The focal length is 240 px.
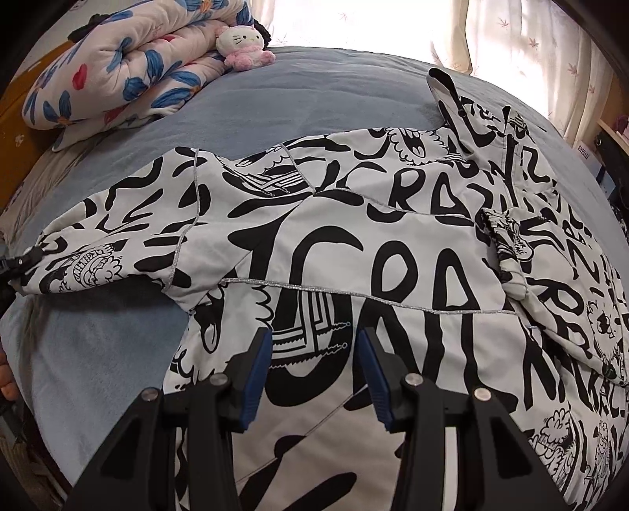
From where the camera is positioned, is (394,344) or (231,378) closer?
(231,378)

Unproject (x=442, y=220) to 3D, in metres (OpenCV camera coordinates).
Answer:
(0.125, -0.049, 0.212)

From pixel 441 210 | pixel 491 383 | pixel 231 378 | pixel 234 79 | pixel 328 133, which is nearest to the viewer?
pixel 231 378

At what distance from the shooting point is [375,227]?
0.694 feet

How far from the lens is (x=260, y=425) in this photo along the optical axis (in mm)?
125

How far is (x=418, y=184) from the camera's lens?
239 mm

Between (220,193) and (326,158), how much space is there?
138 millimetres

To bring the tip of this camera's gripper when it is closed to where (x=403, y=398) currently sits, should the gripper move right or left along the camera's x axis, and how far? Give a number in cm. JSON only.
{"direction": "right", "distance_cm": 2.8}

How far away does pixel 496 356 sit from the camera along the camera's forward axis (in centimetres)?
13.6

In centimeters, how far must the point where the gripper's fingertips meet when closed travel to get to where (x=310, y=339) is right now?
3.1

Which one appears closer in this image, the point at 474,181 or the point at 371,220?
the point at 371,220

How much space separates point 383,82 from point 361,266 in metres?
0.547

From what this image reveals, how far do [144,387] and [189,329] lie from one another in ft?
0.228

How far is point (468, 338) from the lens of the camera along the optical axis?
14.9 centimetres

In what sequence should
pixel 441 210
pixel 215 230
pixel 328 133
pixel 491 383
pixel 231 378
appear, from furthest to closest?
pixel 328 133 → pixel 441 210 → pixel 215 230 → pixel 491 383 → pixel 231 378

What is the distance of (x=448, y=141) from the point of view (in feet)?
0.953

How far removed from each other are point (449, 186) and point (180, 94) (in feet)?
2.125

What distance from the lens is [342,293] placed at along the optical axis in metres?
0.171

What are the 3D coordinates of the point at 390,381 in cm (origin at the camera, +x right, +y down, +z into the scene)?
(2.6, 4.0, 7.6)

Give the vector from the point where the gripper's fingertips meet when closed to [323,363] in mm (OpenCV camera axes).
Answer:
(3, 26, 23)

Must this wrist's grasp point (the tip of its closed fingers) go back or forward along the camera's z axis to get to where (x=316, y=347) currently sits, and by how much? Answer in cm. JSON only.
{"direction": "forward", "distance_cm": 2.7}

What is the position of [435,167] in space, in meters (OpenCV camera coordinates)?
(0.150, -0.129, 0.257)

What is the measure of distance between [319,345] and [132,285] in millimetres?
187

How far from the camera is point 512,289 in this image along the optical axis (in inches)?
6.04

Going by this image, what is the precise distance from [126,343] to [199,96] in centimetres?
62.3

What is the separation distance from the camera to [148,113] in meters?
0.395

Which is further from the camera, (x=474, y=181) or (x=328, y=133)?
(x=328, y=133)
